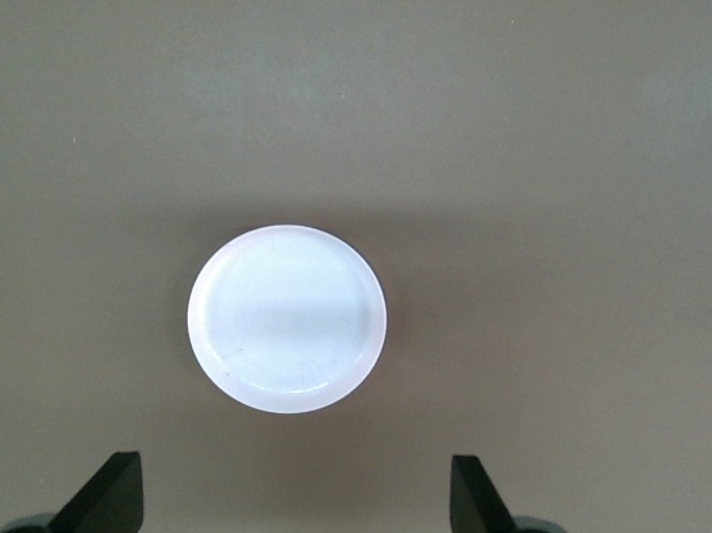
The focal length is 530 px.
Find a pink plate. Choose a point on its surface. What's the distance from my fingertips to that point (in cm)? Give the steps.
Where the fingertips would meet: pixel (302, 468), depth ≈ 16.4 cm
Pink plate: pixel (287, 318), depth ≈ 50.6 cm
Ahead = object depth − fingertip depth = 50.6 − 16.4 = 34.2 cm
Right of the fingertips ≈ -3.6 cm
Down from the fingertips ≈ -1.9 cm
Straight-line distance = √(ahead² + right² + down²) = √(34.2² + (-3.6)² + (-1.9)²) = 34.4 cm
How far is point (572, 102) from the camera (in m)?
0.47
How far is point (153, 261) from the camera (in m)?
0.49
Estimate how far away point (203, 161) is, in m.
0.47
